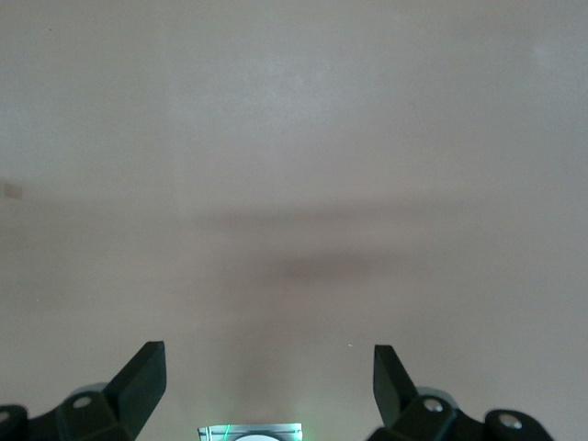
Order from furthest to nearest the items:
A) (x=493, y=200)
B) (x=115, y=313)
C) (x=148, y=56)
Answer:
(x=115, y=313) → (x=493, y=200) → (x=148, y=56)

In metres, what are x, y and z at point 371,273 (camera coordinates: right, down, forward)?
(0.126, 0.086, 0.596)

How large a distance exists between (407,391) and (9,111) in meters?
0.69

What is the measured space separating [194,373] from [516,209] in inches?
24.45

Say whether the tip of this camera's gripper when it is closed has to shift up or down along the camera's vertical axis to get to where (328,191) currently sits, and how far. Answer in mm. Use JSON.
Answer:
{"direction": "up", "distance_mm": 108}

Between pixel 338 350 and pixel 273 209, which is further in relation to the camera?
pixel 338 350

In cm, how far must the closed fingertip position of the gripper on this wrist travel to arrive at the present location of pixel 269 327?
47.6

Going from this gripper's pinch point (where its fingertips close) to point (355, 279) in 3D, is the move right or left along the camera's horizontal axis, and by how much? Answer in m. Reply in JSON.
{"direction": "right", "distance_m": 0.110}

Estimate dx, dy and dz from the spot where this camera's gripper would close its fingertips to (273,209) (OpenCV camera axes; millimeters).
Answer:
(-26, -81, 411)

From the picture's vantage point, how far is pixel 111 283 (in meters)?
0.61

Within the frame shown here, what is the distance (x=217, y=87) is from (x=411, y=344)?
0.54m

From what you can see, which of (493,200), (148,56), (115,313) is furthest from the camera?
(115,313)

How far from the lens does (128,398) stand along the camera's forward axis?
0.12 m

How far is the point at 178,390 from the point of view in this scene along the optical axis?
2.144 feet

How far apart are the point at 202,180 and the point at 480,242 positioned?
0.46m

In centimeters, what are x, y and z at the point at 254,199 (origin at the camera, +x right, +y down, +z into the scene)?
(-6.6, -3.6, 57.3)

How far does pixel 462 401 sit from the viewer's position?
2.122 ft

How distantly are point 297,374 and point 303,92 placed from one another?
1.585 feet

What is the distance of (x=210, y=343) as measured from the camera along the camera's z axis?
0.63 metres

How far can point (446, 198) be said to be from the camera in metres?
0.57

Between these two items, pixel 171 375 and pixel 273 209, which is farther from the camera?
pixel 171 375

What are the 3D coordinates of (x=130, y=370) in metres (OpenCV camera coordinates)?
(-0.058, 0.052, 0.124)

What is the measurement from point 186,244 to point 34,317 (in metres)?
0.31

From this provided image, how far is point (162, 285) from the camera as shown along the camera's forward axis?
0.61 m

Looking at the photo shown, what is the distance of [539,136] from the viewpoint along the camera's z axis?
54.2 centimetres

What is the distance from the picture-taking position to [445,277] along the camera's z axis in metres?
0.59

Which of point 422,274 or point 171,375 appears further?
point 171,375
